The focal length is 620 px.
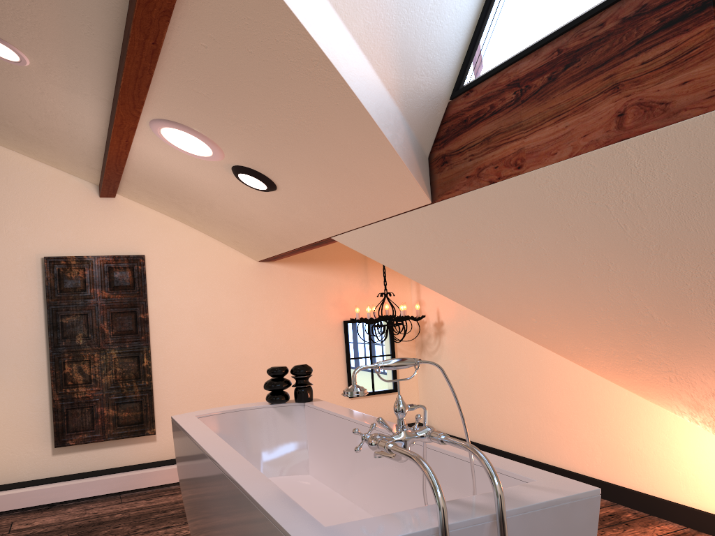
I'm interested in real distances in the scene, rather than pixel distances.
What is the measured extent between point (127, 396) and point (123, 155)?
5.98 feet

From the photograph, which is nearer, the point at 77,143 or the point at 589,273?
the point at 589,273

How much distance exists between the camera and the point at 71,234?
14.0 feet

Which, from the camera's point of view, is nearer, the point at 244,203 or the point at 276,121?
the point at 276,121

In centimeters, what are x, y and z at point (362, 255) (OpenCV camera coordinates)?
(4, -31, 519)

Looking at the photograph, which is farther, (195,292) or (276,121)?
(195,292)

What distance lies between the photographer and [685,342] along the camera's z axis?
6.47 feet

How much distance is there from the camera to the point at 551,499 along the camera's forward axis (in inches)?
61.4

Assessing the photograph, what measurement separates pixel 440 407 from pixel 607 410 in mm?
1784

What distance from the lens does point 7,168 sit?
13.6ft

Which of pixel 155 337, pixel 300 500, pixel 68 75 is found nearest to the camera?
pixel 68 75

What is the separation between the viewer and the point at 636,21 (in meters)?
1.57

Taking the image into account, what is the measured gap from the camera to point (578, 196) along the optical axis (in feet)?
6.08

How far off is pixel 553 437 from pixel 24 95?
138 inches

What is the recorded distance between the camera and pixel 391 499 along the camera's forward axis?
2492mm

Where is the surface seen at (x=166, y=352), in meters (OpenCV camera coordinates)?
(-1.39, 0.43, 4.50)

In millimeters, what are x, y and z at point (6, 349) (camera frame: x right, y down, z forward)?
(-2315, 373, 4082)

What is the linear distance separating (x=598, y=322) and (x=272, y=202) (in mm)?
1785

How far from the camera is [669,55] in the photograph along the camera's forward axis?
1482mm

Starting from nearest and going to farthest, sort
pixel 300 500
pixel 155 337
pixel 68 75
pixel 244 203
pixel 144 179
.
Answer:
pixel 68 75
pixel 300 500
pixel 244 203
pixel 144 179
pixel 155 337

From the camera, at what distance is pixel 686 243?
5.53 ft

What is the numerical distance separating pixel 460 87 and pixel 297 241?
5.71 ft

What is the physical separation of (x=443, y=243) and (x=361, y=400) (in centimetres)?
277
